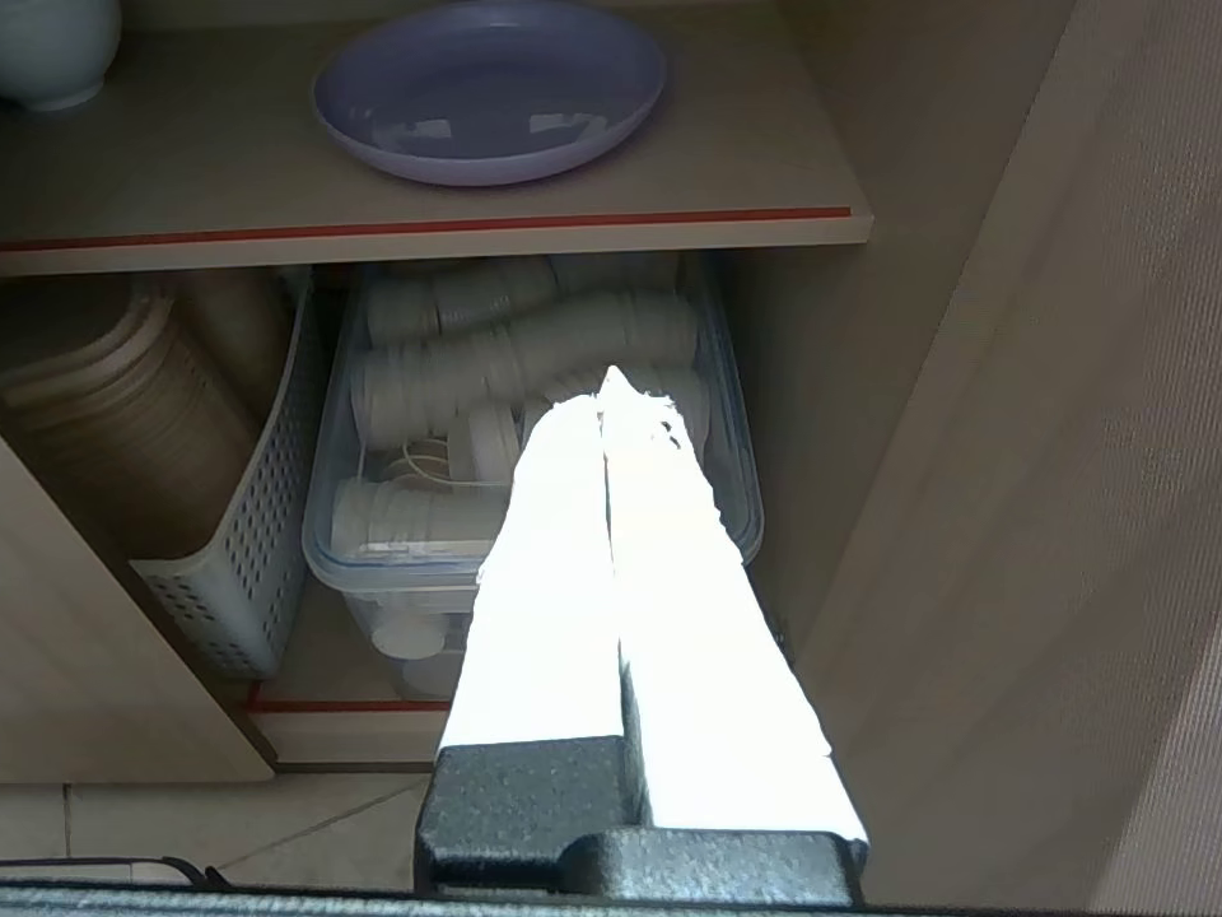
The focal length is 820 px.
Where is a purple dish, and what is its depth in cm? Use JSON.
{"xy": [491, 91], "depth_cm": 50.0}
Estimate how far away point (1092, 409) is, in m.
0.242
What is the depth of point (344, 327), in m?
0.674
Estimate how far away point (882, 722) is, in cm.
41.9
